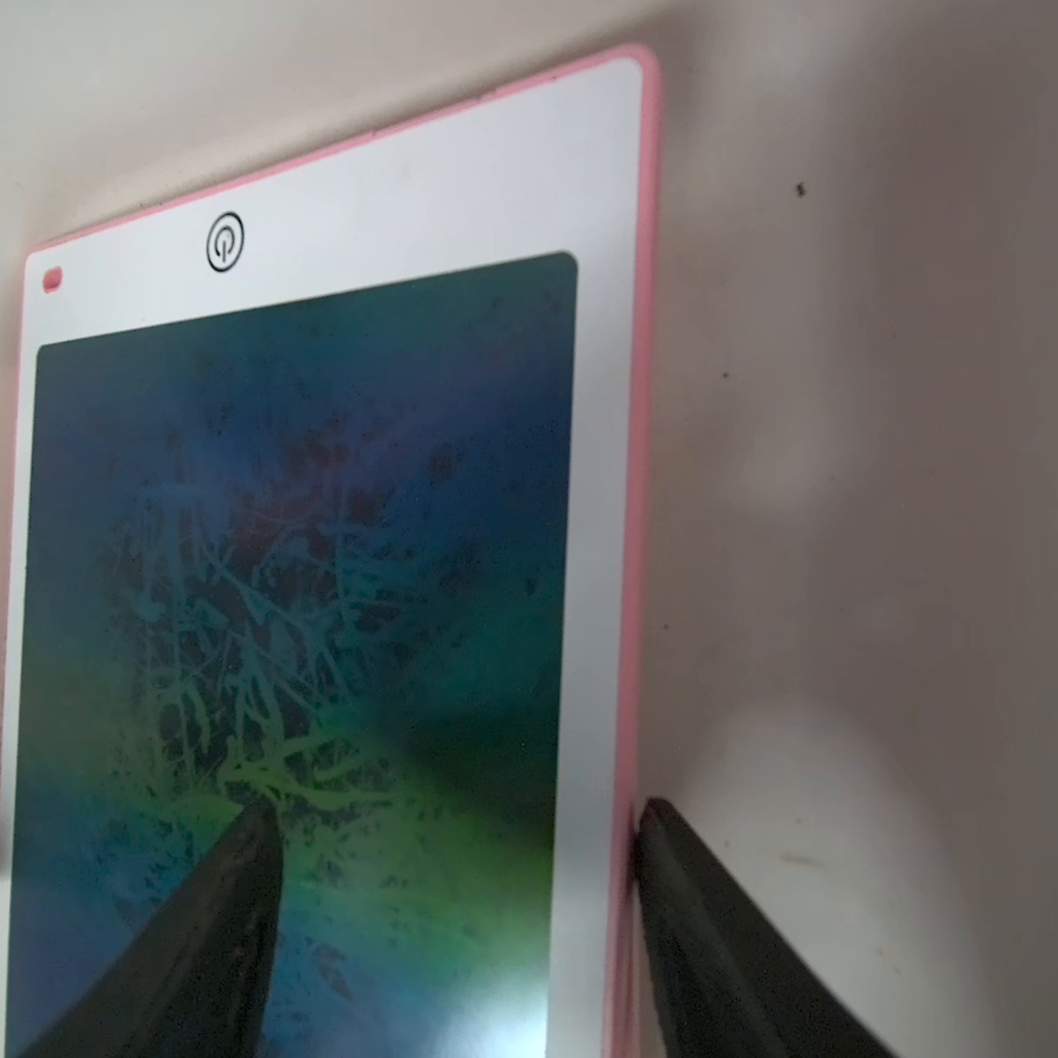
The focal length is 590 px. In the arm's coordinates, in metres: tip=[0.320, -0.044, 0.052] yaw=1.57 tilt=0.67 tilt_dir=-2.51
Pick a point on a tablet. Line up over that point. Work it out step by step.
Tablet: pixel (334, 361)
Going straight down, the gripper lands at: (503, 806)
Error right in the picture ≈ -0.033 m
Error up in the picture ≈ 0.081 m
Picture right, in the arm's axes = (cos(yaw), sin(yaw)) = (cos(1.57), sin(1.57)) = (0.001, 1.000)
Picture up, in the arm's axes = (-sin(yaw), cos(yaw)) = (-1.000, 0.001)
Move = error right · picture right + error up · picture up = -0.033 · (0.001, 1.000) + 0.081 · (-1.000, 0.001) = (-0.081, -0.033) m
Goal = tip + move = (0.320, -0.044) + (-0.081, -0.033) = (0.239, -0.077) m
Distance to move = √((-0.081)² + (-0.033)²) = 0.087 m
Lined up to begin with (within 0.02 m)? 0.087 ≥ 0.02, so no
